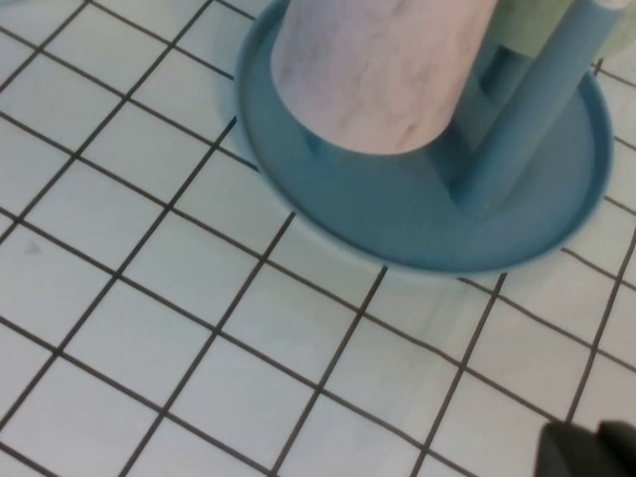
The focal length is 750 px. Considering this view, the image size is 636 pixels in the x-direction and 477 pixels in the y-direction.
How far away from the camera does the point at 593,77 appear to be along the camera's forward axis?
1.338 ft

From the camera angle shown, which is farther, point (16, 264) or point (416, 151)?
point (416, 151)

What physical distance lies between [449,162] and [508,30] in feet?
0.220

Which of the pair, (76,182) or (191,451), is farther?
(76,182)

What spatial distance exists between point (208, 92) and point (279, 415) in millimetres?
163

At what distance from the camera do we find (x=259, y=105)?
0.368 meters

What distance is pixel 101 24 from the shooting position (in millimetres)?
379

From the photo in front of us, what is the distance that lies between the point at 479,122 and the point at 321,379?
0.161m

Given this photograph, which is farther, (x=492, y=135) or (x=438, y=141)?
(x=438, y=141)

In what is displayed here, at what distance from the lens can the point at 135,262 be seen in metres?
0.319

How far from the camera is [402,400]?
1.013ft

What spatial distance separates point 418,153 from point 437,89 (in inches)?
3.84

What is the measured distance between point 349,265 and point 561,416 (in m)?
0.109

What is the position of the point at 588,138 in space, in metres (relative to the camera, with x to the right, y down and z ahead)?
(0.136, -0.050, 0.392)

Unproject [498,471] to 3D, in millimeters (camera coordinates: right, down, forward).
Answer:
(72, 93, 302)

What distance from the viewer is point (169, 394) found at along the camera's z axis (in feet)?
0.962

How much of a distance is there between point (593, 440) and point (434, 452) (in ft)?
0.664

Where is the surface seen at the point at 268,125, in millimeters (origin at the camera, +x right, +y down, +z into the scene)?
(-24, -54, 363)

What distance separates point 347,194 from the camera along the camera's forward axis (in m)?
0.352

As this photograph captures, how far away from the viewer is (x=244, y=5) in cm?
40.2

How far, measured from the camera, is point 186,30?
0.387 meters
